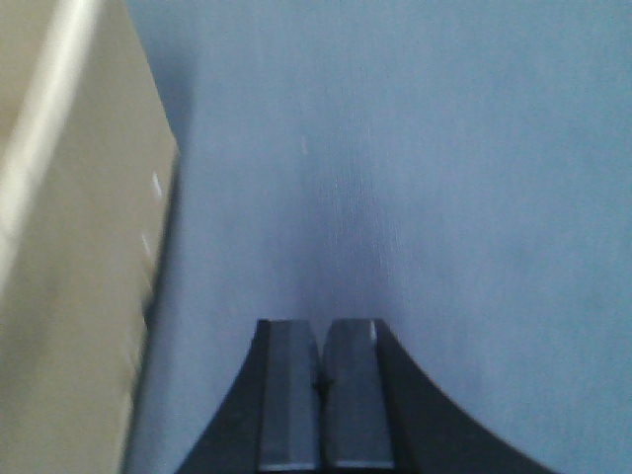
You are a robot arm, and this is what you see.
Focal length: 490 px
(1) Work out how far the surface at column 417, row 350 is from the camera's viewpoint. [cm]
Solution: 36.5 centimetres
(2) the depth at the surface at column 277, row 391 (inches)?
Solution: 3.6 inches
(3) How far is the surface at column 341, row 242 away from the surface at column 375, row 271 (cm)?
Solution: 3.7 centimetres
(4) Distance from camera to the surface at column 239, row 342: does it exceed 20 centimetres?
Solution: Yes
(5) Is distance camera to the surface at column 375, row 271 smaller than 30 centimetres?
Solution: No
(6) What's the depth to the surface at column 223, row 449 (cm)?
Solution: 7.6 centimetres
